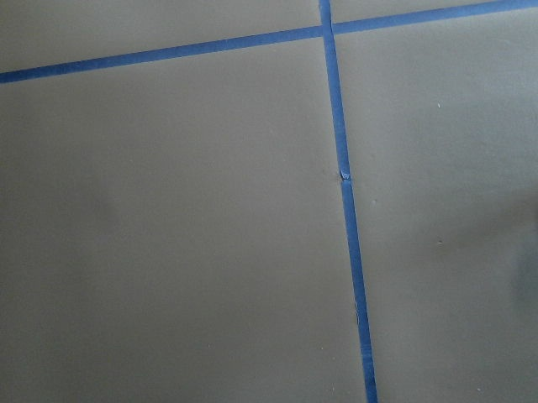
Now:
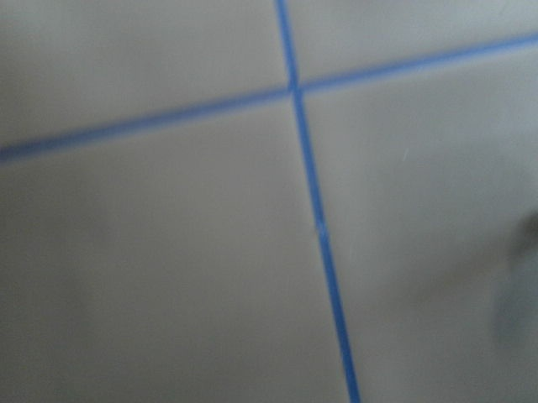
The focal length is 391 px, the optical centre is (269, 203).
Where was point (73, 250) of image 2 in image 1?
[83, 182]
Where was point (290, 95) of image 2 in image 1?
[320, 33]
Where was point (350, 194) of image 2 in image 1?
[377, 139]
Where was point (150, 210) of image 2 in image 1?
[166, 145]
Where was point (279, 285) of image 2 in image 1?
[297, 230]
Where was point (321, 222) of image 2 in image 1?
[345, 167]
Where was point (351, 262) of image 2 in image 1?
[374, 210]
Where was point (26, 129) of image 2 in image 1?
[38, 51]
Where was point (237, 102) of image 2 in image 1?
[264, 34]
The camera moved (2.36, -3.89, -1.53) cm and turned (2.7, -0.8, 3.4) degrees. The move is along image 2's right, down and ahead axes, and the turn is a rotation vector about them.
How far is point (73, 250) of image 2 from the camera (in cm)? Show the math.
Match in image 1: (83, 182)
Lens distortion: small
Corrected for the turn = (83, 182) rotated by (-2.7, 0.8, -3.4) degrees = (89, 211)
Shift in y = 211 − 250 = -39 px
Pixels from centre = 211 − 203 = 8 px
Depth = (focal length × move down − pixels from centre × move ahead) / shift = (391 × (-3.89) − 8 × (-1.53)) / (-39) = (-1520.99 − (-12.24)) / (-39) = -1508.75 / (-39) = 38.7 cm
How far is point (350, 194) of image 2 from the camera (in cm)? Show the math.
Match in image 1: (377, 139)
Lens distortion: small
Corrected for the turn = (377, 139) rotated by (-2.7, 0.8, -3.4) degrees = (379, 151)
Shift in y = 151 − 194 = -43 px
Pixels from centre = 151 − 203 = -52 px
Depth = (focal length × move down − pixels from centre × move ahead) / shift = (391 × (-3.89) − (-52) × (-1.53)) / (-43) = (-1520.99 − 79.56) / (-43) = -1600.55 / (-43) = 37.2 cm
